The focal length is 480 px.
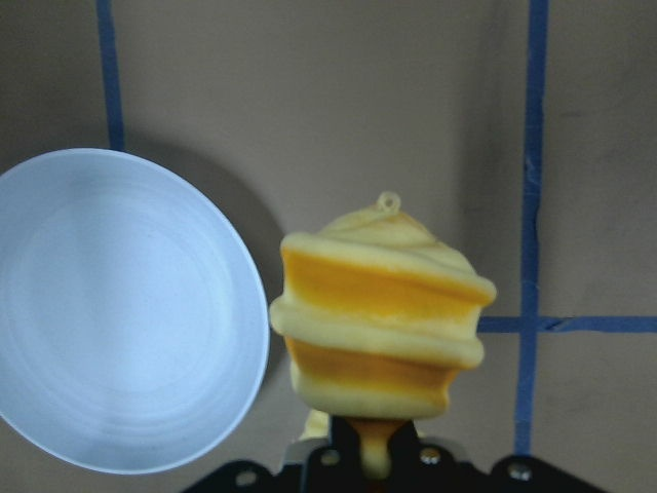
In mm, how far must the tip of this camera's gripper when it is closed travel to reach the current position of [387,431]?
31

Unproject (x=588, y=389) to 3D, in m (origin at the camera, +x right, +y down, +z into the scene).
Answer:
(0.156, 0.087, 0.289)

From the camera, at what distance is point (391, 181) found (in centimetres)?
27.8

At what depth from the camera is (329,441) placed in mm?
126

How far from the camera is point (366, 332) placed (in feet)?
0.401

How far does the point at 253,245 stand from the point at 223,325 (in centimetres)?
5.4

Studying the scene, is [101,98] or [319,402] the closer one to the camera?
[319,402]

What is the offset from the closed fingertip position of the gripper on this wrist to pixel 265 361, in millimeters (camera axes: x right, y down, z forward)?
(-50, 9, 117)

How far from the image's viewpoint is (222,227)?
0.274 metres

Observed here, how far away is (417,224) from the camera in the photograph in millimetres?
141

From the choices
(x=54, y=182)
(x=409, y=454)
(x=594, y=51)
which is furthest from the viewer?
(x=54, y=182)

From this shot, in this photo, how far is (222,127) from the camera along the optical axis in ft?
0.927

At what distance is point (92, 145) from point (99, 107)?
23mm

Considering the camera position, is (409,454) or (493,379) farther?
(493,379)

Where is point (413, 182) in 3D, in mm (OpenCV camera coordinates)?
(48, -37, 277)

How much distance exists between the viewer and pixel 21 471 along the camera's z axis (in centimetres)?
34.5

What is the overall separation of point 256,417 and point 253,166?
164 millimetres

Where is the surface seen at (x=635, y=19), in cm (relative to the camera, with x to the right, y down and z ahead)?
(16.1, -12.0, 25.0)

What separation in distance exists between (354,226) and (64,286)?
0.255 m

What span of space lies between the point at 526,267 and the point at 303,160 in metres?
0.145

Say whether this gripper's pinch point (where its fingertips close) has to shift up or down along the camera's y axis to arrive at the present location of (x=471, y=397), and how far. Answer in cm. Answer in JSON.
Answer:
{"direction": "down", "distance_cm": 3.7}

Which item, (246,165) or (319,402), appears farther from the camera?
(246,165)

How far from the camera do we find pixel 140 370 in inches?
12.52

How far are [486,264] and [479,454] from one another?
124 mm

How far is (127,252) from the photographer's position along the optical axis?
0.303 meters

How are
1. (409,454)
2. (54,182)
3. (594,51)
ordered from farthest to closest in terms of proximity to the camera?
(54,182) → (594,51) → (409,454)

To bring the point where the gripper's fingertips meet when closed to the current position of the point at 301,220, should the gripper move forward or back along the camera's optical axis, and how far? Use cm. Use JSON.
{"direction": "forward", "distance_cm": 12.8}
